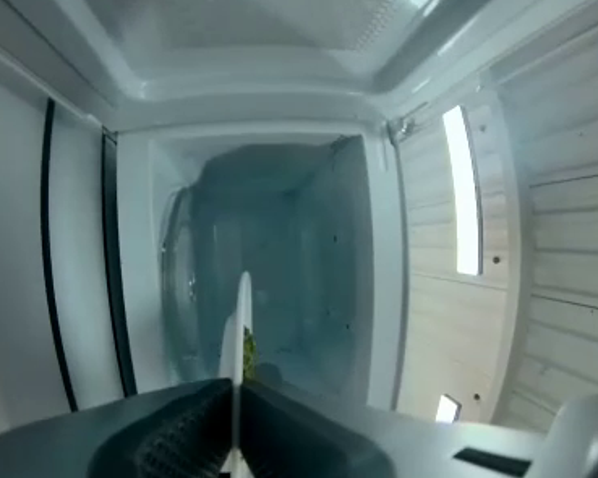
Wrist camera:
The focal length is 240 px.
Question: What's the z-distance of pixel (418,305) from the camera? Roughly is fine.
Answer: 241cm

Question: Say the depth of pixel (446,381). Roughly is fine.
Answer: 192cm

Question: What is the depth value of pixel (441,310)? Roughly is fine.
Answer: 212cm

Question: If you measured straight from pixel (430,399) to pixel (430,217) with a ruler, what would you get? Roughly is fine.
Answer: 170cm

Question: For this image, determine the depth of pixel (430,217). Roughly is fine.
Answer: 230cm

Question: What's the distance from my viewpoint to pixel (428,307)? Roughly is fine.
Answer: 228cm

